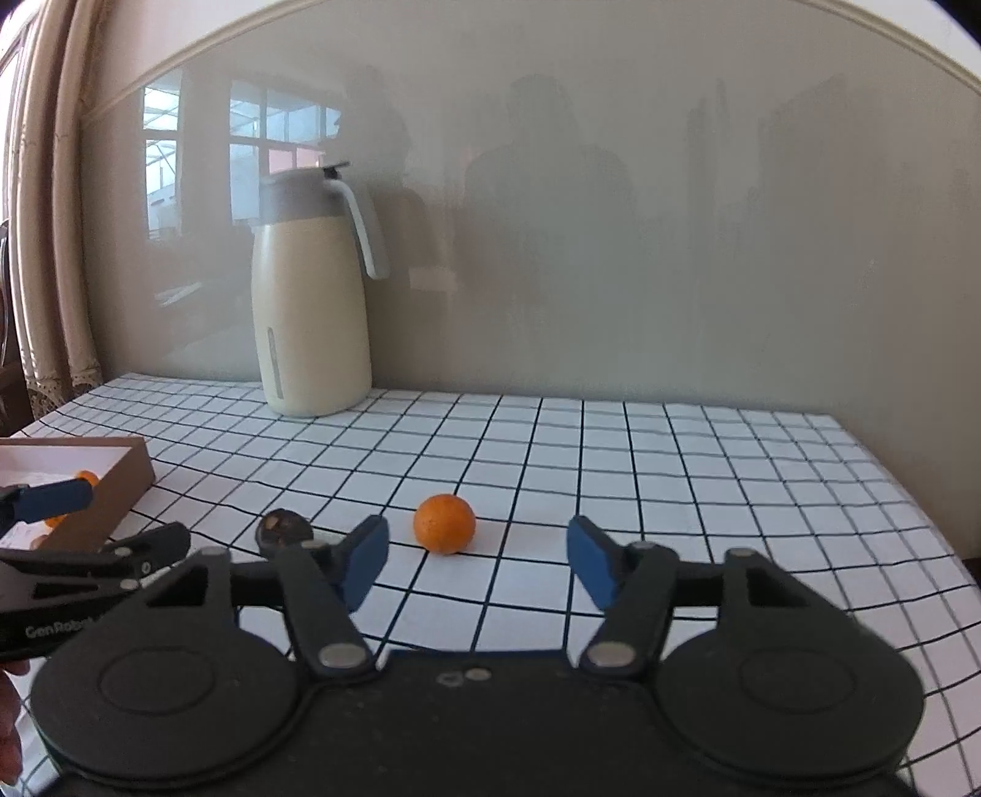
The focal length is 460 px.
(1) Exchanging the orange seen at x=444, y=524 with the grey lid, does the orange seen at x=444, y=524 travel toward the image's left or right side?
(A) left
(B) right
Solution: A
(2) Trimming one side off the image so that the grey lid is cut out, which side goes, the right or left?
(A) right
(B) left
Solution: B
